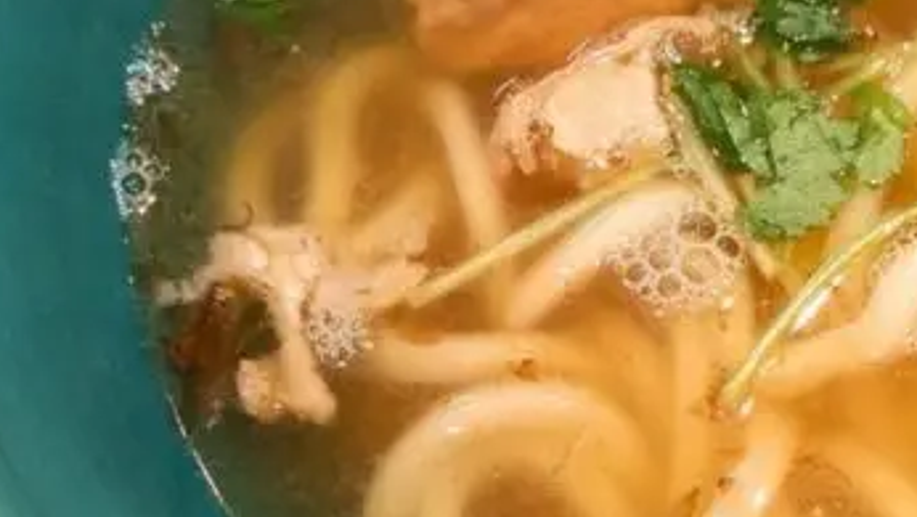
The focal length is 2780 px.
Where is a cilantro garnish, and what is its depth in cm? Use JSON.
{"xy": [793, 144], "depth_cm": 28.9}
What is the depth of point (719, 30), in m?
0.298
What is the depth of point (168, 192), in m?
0.278
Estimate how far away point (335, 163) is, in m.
0.292
